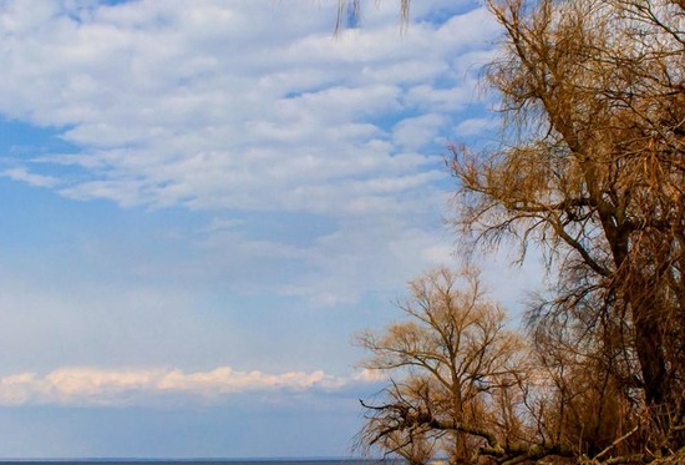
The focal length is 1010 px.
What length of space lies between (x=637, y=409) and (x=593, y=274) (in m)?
2.25

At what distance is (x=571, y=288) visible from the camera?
15218mm

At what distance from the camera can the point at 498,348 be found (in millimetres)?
40142

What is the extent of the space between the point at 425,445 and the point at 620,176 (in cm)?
1140

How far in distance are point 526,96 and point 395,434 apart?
5180 millimetres

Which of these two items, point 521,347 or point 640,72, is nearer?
point 640,72

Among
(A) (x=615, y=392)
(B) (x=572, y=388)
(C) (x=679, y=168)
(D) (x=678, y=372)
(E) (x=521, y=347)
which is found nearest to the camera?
(C) (x=679, y=168)

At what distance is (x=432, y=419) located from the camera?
41.7 ft

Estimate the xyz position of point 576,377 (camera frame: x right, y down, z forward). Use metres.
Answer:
(3.74, 2.32, 16.05)

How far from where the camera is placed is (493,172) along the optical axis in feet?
49.5

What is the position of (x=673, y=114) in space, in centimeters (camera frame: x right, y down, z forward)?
(302, -108, 911)

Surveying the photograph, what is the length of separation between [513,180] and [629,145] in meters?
5.72

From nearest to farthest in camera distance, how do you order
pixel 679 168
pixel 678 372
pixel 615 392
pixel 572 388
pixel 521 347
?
1. pixel 679 168
2. pixel 678 372
3. pixel 615 392
4. pixel 572 388
5. pixel 521 347

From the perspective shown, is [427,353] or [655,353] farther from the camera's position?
[427,353]

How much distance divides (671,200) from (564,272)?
5136mm

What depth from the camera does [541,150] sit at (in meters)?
13.1

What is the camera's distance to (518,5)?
46.8ft

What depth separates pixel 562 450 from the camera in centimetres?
1256

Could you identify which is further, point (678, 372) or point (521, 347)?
point (521, 347)

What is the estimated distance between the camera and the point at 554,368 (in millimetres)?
16472

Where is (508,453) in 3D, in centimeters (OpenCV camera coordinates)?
(206, 273, 1243)

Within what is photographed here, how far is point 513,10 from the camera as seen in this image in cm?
1418

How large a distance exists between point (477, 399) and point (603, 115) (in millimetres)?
26243
